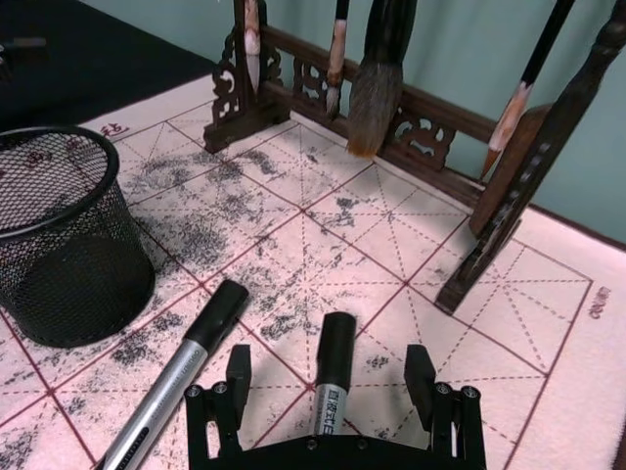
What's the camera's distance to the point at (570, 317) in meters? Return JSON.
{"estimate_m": 0.259}
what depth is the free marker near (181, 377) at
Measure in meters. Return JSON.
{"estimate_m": 0.204}
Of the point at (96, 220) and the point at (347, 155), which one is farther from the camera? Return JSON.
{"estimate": "point at (347, 155)"}
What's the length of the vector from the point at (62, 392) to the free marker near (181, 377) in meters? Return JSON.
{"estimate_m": 0.067}
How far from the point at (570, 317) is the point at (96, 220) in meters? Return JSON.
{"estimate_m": 0.298}
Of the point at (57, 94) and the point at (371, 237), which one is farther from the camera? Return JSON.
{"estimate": "point at (57, 94)"}
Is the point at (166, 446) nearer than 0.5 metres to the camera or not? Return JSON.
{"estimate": true}
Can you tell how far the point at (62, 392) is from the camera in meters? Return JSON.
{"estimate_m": 0.206}
